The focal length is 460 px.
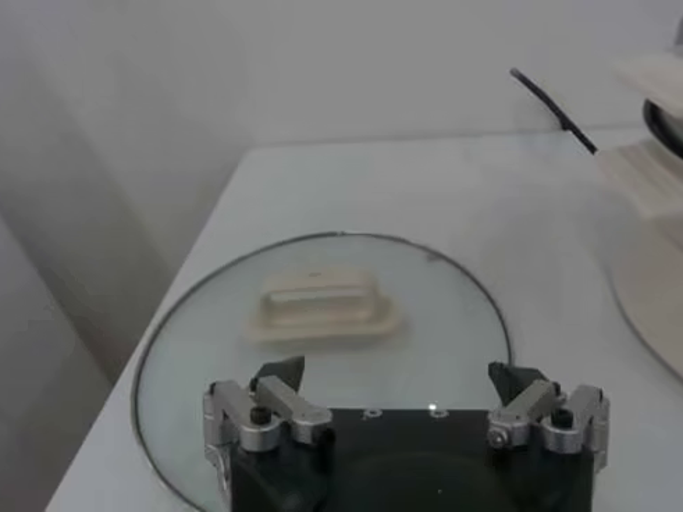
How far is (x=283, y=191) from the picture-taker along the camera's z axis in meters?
0.547

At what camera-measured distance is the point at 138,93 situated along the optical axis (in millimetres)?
615

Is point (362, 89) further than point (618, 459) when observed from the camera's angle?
Yes

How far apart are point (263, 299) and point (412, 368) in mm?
117

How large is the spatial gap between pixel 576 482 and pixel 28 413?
690 mm

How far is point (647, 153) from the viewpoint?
282 mm

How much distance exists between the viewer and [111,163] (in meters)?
0.677

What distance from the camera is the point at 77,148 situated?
666 mm

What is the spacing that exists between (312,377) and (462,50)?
44.7cm

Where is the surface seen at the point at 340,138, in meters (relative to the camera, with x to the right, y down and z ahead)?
(-0.001, -0.163, 0.638)

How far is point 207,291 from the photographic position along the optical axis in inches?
16.25

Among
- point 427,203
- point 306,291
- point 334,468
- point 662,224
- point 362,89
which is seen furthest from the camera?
point 362,89

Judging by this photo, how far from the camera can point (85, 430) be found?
2.353 feet

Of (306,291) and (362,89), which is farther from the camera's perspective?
(362,89)

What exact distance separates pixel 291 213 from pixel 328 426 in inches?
14.76

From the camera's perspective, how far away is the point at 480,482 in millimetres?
127

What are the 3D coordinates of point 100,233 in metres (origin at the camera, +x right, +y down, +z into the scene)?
(-0.382, -0.036, 0.753)

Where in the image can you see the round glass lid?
(456,313)
